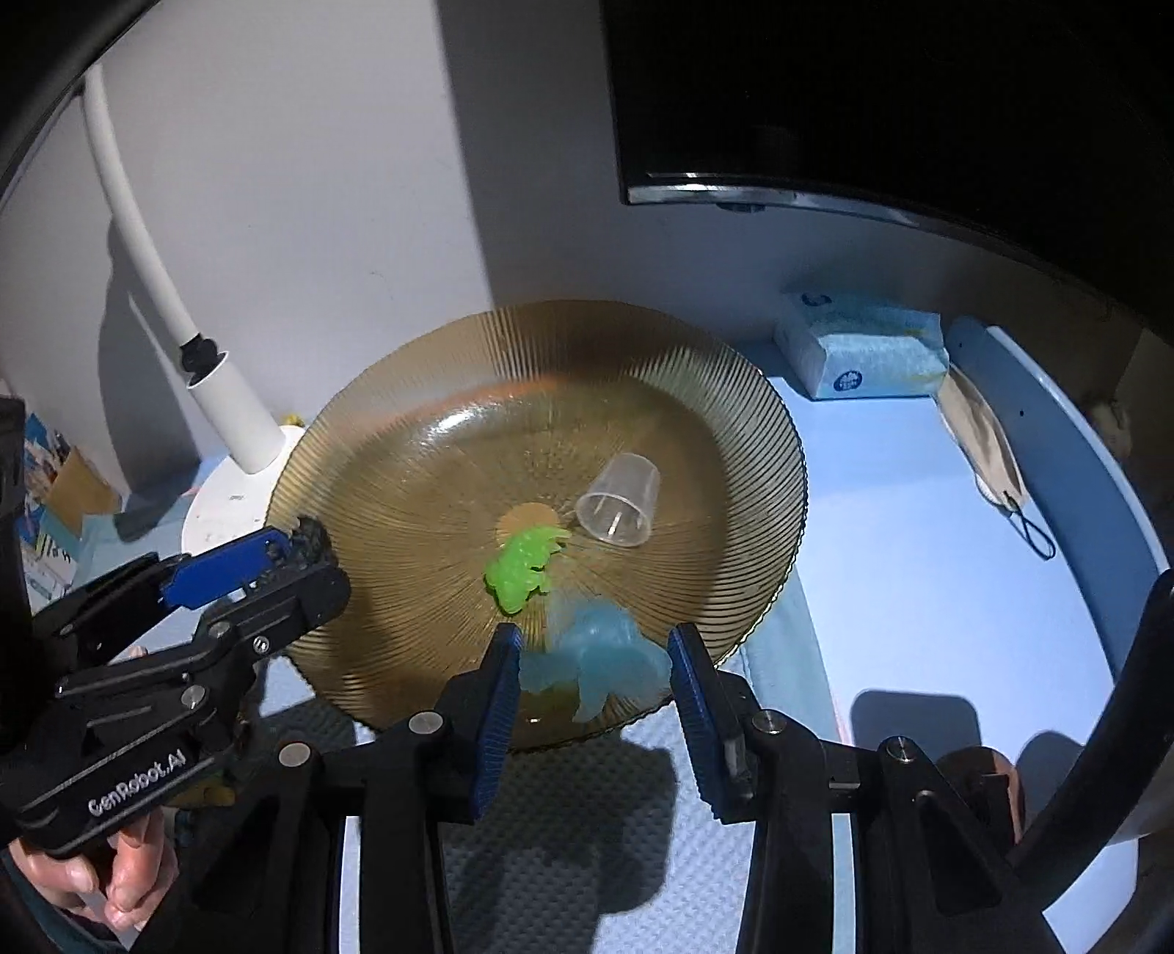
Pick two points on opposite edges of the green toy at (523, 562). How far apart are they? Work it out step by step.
Actual span ~ 3.0 cm
Endpoints: (503, 547), (548, 581)
Span in pixels = sqrt((548 - 503)**2 + (581 - 547)**2) = 56 px
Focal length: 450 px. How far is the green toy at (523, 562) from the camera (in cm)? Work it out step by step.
Depth = focal length * actual span / span in pixels = 450 * 3.0 / 56 = 24.1 cm
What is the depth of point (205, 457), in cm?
37.1
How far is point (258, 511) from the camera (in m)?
0.277
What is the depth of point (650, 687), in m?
0.128
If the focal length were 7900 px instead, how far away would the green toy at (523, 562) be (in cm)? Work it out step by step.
Depth = focal length * actual span / span in pixels = 7900 * 3.0 / 56 = 423.2 cm
